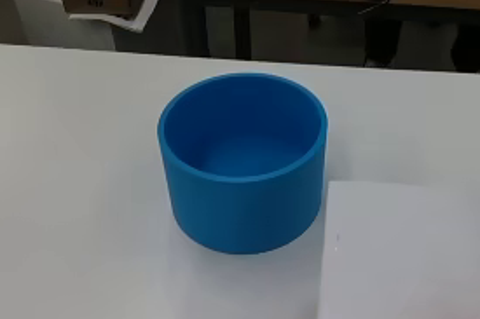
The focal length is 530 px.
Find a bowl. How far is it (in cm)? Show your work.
Pixel: (240, 161)
Endpoints: (242, 74), (242, 253)
Span in pixels = 253 - 74 = 179 px
True span ~ 19.1 cm
Depth = focal length * true span / span in pixels = 530 * 19.1 / 179 = 56.6 cm
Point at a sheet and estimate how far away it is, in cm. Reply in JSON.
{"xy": [416, 269], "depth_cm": 30.1}
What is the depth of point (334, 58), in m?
2.33
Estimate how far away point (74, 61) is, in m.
0.78
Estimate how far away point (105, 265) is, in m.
0.52
